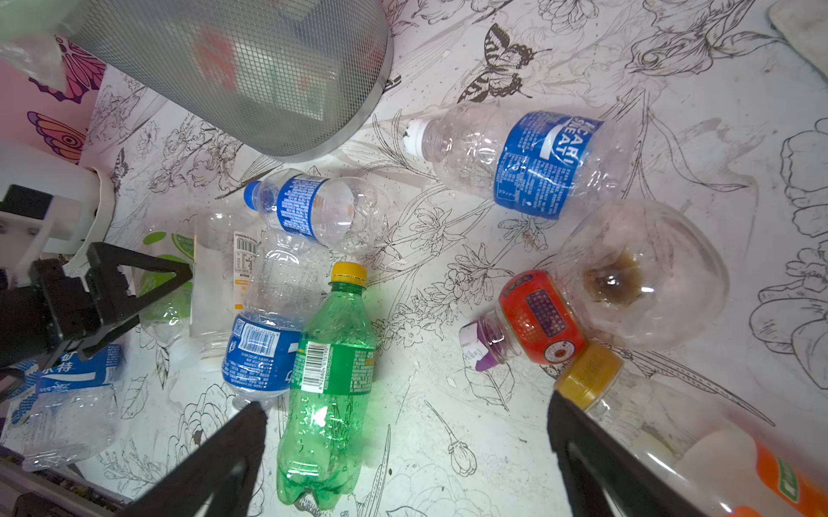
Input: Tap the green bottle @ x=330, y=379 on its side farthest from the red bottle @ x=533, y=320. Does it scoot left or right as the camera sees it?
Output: right
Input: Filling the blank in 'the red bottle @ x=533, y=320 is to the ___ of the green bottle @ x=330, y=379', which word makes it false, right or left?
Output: left
